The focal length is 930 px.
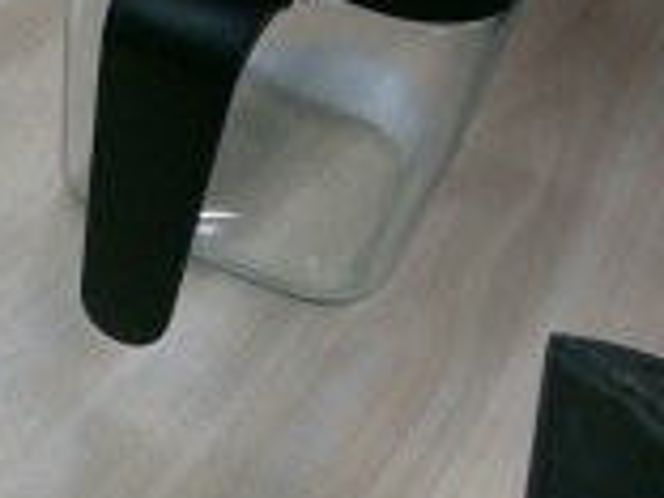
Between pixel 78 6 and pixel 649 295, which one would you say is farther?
pixel 649 295

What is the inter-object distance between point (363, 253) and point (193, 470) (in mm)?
52

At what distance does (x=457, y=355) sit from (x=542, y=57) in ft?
0.361

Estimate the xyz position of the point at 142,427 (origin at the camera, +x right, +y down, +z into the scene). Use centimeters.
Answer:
(-3.3, 3.1, 15.8)

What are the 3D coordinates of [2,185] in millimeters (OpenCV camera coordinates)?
(-69, -14, 188)

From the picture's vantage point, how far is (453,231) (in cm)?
21.1

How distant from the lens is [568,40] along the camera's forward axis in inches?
10.84

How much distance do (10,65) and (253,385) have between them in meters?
0.103

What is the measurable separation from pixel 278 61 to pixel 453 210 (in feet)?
0.264

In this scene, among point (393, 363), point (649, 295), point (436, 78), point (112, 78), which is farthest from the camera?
point (649, 295)

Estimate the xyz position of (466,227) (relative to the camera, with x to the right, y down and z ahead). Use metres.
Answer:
(0.028, -0.004, 0.213)

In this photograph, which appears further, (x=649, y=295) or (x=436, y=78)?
(x=649, y=295)

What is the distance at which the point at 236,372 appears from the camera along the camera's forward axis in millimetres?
171

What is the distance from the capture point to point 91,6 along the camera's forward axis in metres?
0.151

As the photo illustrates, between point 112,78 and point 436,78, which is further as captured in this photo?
point 436,78

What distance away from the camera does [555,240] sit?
0.217 metres

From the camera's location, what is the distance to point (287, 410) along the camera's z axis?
168 mm

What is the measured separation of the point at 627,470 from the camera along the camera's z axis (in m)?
0.089

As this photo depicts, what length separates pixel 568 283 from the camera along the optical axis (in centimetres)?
20.9

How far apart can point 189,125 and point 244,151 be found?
1.44 inches

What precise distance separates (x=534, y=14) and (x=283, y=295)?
0.447ft

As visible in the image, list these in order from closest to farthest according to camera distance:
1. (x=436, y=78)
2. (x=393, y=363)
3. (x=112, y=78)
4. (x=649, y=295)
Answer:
(x=112, y=78)
(x=436, y=78)
(x=393, y=363)
(x=649, y=295)

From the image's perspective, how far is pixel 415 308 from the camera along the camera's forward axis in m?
0.193
